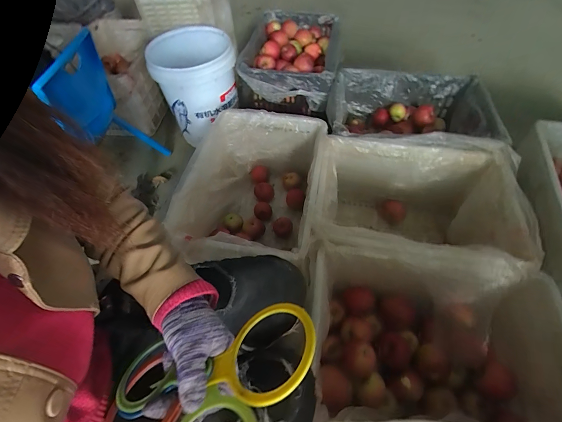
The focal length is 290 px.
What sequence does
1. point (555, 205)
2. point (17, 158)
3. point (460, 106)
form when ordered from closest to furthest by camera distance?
point (17, 158)
point (555, 205)
point (460, 106)

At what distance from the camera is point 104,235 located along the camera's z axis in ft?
1.143

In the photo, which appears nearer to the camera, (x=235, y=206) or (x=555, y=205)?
(x=555, y=205)

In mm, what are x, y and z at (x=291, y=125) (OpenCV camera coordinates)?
(33, -264, 898)

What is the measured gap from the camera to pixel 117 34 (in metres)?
1.340

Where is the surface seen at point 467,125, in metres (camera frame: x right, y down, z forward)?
(0.630, -0.289, 0.977)

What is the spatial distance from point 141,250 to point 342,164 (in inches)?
26.70

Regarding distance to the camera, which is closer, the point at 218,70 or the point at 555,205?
the point at 555,205

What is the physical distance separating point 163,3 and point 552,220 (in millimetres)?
1454

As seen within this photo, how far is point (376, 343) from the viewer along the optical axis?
0.710 metres

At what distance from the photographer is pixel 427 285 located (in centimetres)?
63.5

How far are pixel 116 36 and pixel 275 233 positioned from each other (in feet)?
4.007

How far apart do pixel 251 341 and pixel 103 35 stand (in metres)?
1.589

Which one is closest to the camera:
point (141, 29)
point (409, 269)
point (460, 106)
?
point (409, 269)

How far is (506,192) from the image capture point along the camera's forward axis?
2.330 ft

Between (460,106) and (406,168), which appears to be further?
(460,106)

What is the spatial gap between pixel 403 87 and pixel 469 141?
0.314 metres

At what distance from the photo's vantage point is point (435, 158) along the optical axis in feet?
2.602

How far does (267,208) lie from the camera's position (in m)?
0.962

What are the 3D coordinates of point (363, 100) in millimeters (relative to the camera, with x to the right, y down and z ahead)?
(288, -387, 1016)

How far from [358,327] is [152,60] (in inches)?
40.91

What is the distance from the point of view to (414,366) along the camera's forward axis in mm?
672

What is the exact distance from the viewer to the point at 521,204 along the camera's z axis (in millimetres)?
688
